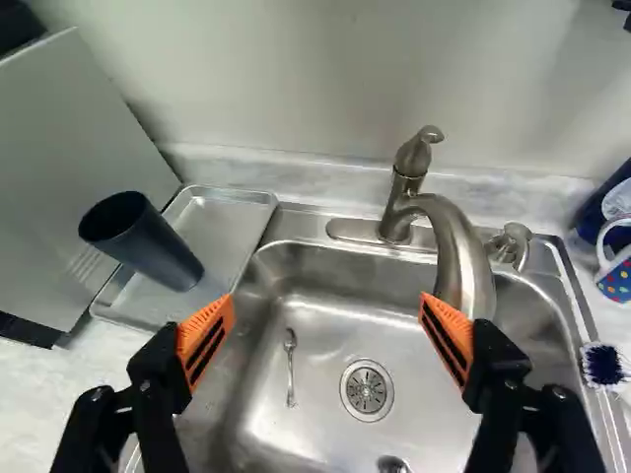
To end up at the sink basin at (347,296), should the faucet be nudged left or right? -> left
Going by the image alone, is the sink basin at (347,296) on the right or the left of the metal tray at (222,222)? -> right
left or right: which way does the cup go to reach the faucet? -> right
